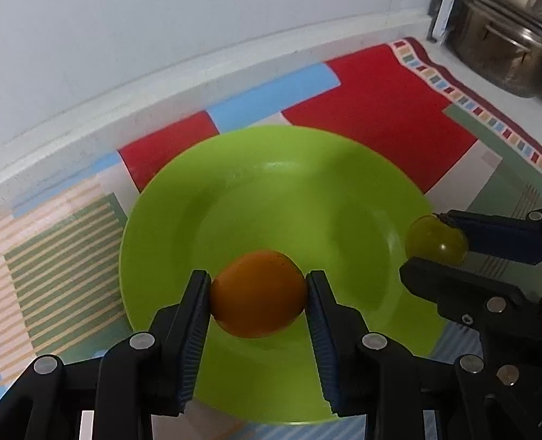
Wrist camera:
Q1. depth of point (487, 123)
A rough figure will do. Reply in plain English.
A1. That's 0.34 metres.

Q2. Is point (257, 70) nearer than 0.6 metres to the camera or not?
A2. Yes

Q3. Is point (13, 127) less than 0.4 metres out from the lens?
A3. Yes

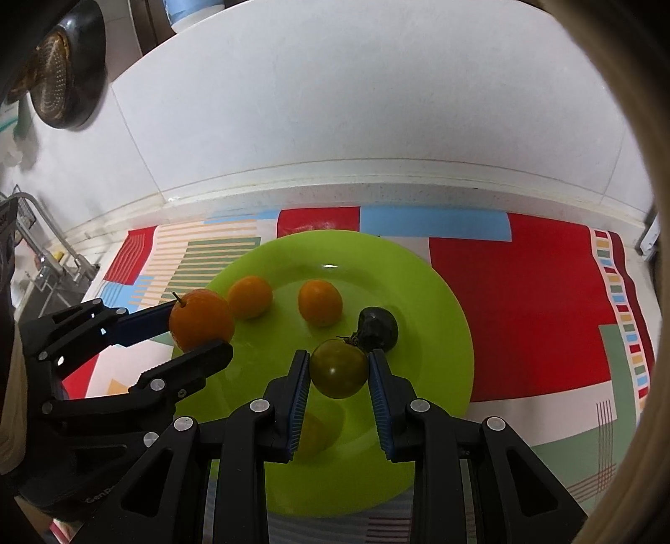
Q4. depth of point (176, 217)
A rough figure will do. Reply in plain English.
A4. That's 0.29 metres.

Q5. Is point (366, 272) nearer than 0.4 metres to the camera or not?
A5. Yes

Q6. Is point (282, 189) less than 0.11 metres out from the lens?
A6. No

